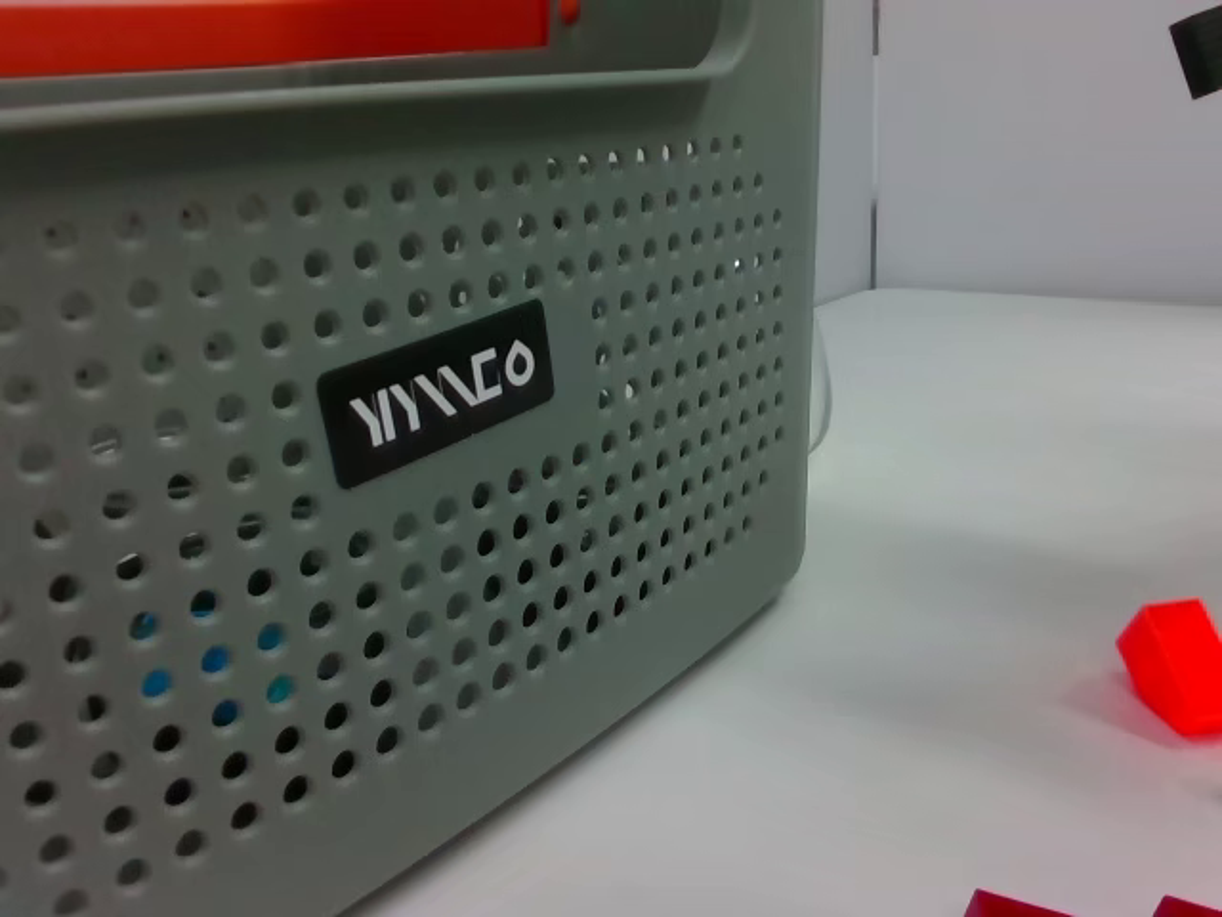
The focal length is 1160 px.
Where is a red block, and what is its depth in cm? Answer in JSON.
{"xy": [1177, 660], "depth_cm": 28.7}
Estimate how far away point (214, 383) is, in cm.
18.8
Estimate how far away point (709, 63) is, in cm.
27.1
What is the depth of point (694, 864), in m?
0.249
